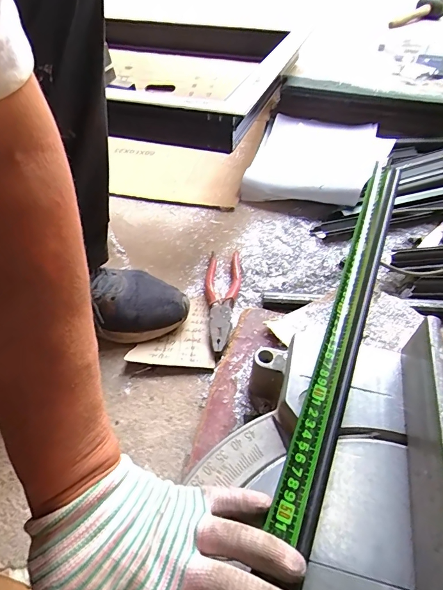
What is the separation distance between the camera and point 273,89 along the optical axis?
0.883 m

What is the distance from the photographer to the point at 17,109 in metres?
0.186

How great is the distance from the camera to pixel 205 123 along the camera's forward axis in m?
0.582

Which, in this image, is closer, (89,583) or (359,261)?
(89,583)

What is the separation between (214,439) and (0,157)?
0.330 metres

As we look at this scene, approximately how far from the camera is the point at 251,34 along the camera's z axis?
3.418ft

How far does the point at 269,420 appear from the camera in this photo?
0.365m

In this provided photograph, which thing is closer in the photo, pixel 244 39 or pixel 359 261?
pixel 359 261

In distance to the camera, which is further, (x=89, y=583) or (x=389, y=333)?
(x=389, y=333)

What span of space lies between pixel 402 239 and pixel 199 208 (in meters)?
0.361

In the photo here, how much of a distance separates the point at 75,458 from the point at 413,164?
0.790 metres

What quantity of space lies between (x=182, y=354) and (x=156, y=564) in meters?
0.280

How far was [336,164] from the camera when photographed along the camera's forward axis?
0.982 metres

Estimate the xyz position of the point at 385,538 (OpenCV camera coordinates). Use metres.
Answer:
(0.122, 0.181, 0.285)

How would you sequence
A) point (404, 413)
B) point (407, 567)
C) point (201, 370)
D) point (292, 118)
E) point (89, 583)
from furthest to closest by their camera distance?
point (292, 118) → point (201, 370) → point (404, 413) → point (407, 567) → point (89, 583)

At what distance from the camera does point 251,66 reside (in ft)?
3.097

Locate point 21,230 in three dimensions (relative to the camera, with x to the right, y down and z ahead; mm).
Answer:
(-104, -33, 199)

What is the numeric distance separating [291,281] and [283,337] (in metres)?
0.135

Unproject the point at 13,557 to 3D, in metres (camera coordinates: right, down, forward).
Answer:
(-0.203, 0.257, 0.375)

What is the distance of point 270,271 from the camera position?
612mm

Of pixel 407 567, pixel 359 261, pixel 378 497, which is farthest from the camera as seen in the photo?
pixel 359 261

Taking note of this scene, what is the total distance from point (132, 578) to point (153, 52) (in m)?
1.184

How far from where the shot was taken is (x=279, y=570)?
9.51 inches
